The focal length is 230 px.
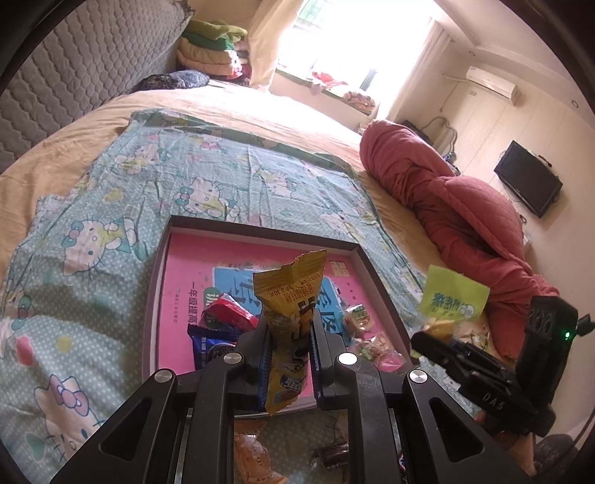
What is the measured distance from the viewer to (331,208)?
502 mm

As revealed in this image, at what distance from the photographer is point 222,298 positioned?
0.713 feet

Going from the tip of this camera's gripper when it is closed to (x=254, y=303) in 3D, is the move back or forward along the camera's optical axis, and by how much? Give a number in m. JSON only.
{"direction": "forward", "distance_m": 0.121}

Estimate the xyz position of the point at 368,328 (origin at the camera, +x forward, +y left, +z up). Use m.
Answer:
(0.263, -0.093, -0.091)

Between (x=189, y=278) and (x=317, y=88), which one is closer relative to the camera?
(x=189, y=278)

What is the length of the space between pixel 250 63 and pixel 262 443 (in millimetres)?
2537

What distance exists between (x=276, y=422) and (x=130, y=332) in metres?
0.158

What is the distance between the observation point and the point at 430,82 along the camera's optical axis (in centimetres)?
200.7

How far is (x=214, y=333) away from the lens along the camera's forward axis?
17.0 cm

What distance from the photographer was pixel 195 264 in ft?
0.835

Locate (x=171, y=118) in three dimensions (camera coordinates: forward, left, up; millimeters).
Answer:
(465, 320, 361)

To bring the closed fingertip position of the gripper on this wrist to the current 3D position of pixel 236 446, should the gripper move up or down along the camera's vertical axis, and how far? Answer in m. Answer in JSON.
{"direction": "down", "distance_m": 0.111}

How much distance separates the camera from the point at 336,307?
0.983 feet

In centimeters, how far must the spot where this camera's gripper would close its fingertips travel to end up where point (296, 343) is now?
3.0

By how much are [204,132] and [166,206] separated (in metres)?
0.316

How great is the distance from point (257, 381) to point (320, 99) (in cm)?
301.5

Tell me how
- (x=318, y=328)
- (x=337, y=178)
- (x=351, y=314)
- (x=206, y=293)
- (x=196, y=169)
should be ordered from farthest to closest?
(x=337, y=178) → (x=196, y=169) → (x=351, y=314) → (x=206, y=293) → (x=318, y=328)

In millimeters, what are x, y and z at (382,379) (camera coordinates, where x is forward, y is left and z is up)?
(68, -31, -44)

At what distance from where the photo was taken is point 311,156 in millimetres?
648

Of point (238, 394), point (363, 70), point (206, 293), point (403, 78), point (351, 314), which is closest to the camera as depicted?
point (238, 394)

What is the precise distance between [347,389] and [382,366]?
20.4 centimetres

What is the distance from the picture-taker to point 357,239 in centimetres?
45.6

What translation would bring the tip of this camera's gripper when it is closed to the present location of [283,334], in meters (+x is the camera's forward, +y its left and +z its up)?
(-0.032, 0.004, -0.001)

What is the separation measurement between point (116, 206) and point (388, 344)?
0.405 metres

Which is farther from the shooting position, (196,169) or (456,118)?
(456,118)

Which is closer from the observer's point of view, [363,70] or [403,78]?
[403,78]

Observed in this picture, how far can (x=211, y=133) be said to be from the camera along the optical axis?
50.3 centimetres
